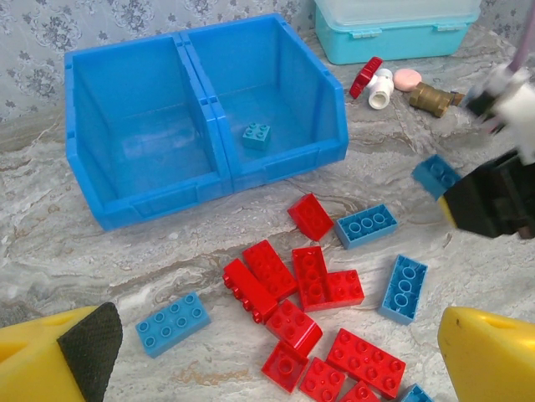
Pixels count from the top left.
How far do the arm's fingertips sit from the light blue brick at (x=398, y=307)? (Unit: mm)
267
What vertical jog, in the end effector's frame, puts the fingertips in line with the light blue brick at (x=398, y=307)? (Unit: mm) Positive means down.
160
